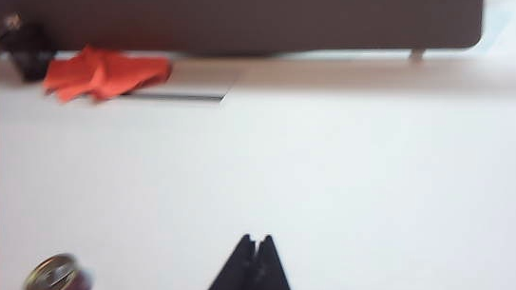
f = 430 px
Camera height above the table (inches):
16.0
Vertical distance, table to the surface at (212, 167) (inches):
0.0
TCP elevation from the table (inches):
12.8
